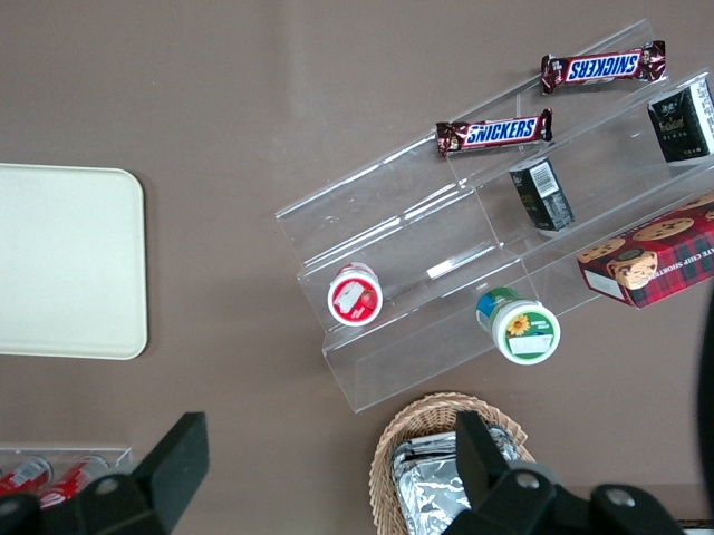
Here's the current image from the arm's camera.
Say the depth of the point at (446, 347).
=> About 21.5 inches from the camera.
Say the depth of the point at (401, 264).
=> About 22.8 inches from the camera.
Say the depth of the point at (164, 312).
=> About 23.6 inches from the camera.
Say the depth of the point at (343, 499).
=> About 25.2 inches from the camera.
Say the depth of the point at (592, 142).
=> About 21.6 inches from the camera.
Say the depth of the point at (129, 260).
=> About 23.1 inches from the camera.
